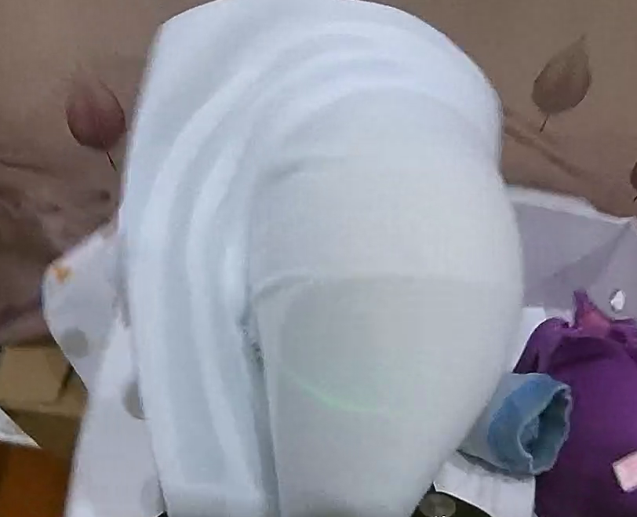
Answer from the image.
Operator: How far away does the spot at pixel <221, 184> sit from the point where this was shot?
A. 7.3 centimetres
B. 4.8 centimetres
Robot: A
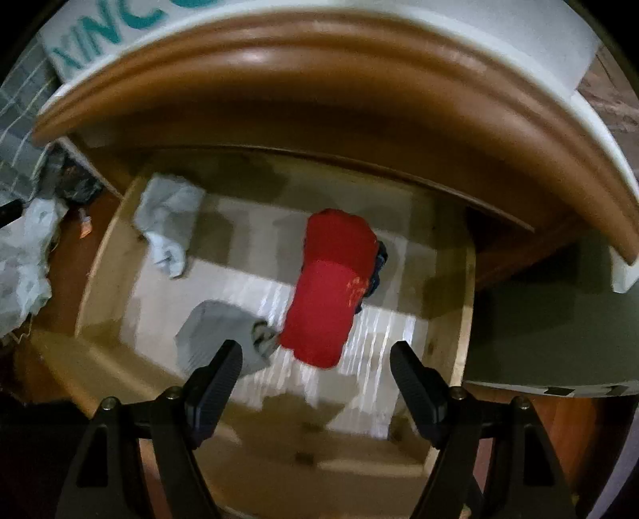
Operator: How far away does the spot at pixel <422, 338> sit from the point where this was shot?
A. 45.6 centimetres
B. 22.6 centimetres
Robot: B
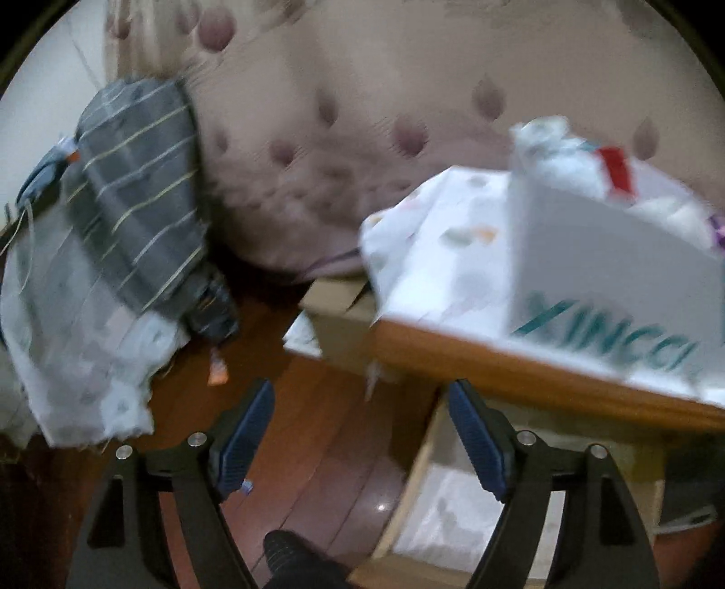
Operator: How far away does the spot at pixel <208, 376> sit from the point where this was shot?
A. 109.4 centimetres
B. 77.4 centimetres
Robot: B
